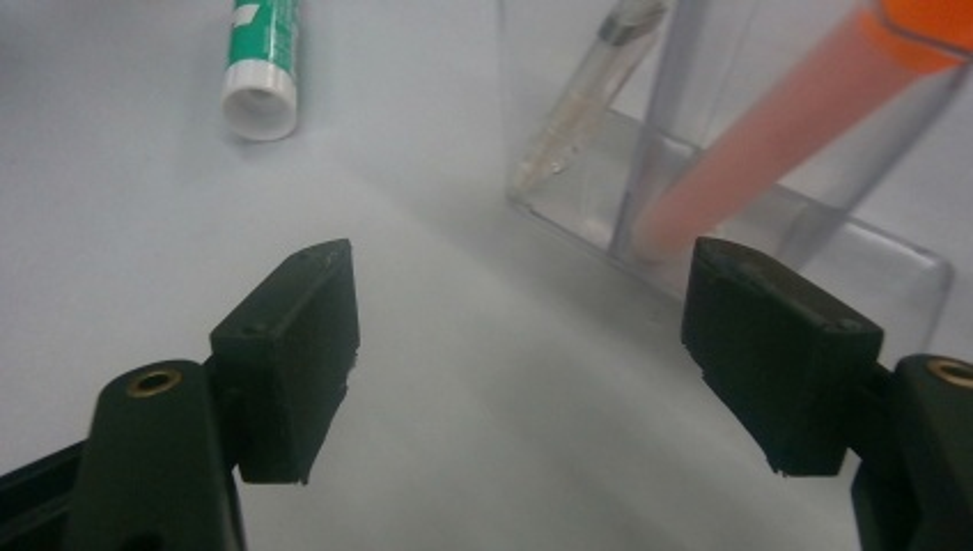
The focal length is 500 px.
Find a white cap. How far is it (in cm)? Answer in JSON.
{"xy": [258, 83], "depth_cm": 16.6}
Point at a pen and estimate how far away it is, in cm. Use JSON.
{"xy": [620, 49], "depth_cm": 12.3}
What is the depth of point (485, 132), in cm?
18.2
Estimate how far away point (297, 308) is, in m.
0.074
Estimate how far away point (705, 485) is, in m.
0.118
